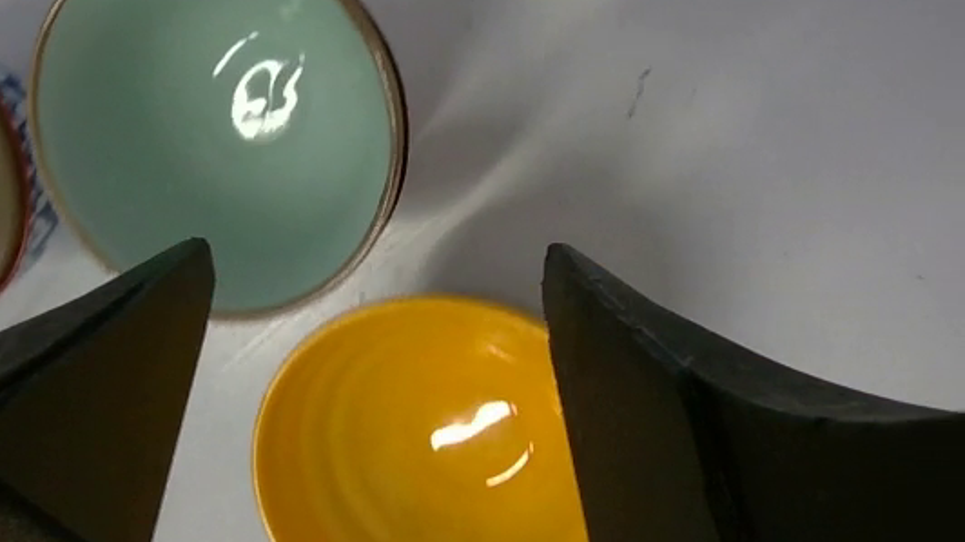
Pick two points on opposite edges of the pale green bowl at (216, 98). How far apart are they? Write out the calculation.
Actual span: about 12.1 cm
Edge pixels: (40, 37), (398, 192)
Apparent span = sqrt((398 - 40)^2 + (192 - 37)^2) = 390 px
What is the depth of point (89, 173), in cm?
23.3
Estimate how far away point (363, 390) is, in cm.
24.0
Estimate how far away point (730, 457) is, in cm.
6.4
